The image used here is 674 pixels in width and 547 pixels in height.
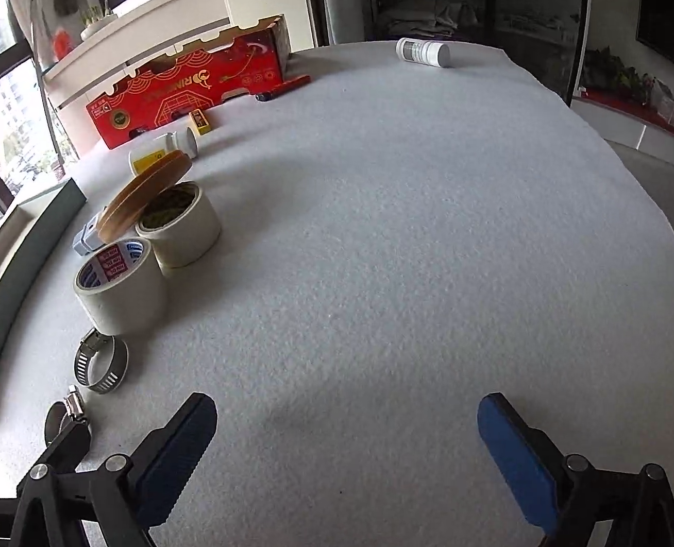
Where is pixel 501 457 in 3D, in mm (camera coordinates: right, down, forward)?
(53, 58, 79)

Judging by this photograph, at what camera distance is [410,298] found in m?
0.14

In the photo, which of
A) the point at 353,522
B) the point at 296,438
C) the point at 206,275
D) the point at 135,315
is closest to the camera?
the point at 353,522

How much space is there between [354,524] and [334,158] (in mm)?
222

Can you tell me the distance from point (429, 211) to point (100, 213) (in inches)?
10.05

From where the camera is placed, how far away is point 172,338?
0.481ft

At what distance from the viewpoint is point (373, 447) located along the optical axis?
105 millimetres

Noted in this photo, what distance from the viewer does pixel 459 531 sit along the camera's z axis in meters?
0.08

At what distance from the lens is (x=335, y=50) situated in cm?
47.5

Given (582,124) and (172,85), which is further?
(172,85)

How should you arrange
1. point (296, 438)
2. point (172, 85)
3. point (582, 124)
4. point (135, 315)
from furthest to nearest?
point (172, 85), point (582, 124), point (135, 315), point (296, 438)

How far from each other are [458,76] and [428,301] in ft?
1.17

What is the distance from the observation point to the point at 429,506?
0.286ft

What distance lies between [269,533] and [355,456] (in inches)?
1.82

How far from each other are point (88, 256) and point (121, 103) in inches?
10.60

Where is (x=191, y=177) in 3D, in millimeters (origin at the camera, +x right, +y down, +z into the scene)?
(-124, -85, 245)

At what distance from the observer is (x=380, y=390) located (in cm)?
11.8

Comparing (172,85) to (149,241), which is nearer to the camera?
(149,241)

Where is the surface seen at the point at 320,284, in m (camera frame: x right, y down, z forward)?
(-0.008, 0.005, 0.155)

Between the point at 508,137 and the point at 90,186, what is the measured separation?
0.47 m

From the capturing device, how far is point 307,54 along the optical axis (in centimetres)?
47.9

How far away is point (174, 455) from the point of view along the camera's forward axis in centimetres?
7.3

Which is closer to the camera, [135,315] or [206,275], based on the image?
[135,315]
